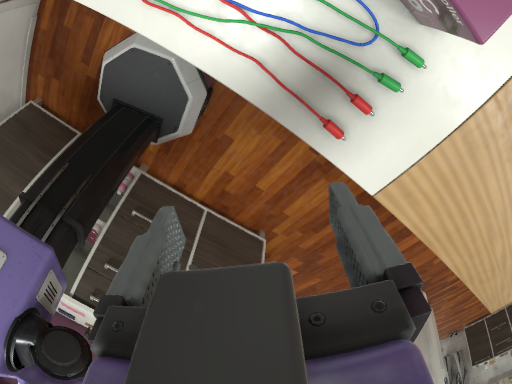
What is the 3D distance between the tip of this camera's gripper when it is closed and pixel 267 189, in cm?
134.4

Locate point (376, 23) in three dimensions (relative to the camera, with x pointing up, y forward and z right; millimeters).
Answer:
(189, 222, 135)

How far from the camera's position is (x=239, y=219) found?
1.700m

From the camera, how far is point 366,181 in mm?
377

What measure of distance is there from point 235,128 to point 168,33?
3.288 feet

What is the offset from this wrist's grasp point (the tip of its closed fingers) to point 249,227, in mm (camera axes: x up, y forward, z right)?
(-229, 1588, -42)

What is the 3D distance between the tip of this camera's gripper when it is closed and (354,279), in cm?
7.4

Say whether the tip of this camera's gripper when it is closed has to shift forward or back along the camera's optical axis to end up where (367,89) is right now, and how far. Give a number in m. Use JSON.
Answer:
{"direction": "forward", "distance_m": 0.124}

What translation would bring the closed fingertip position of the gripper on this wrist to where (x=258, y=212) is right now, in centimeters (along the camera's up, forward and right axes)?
(-11.7, 147.9, 1.8)

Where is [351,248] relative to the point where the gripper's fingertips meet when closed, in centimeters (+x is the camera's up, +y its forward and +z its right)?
(-1.3, -4.5, 4.7)

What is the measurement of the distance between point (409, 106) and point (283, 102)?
0.559 feet

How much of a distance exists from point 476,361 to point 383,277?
17.729 ft

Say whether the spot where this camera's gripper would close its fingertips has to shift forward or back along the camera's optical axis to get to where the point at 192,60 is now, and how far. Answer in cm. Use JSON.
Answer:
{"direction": "forward", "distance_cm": 12.3}

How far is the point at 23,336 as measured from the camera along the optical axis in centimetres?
21.6

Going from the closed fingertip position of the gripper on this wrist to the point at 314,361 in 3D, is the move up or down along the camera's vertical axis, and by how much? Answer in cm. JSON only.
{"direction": "down", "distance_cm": 2.7}

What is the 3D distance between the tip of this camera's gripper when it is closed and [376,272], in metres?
0.089

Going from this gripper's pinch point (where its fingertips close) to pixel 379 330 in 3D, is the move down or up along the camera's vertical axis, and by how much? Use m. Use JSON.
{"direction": "down", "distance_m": 0.022}

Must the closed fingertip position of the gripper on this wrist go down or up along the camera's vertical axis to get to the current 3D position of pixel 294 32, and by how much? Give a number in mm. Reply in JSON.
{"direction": "up", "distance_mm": 189}

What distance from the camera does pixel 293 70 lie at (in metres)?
0.279

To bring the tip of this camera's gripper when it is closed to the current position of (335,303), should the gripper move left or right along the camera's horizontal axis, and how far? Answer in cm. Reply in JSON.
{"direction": "right", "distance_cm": 2.4}
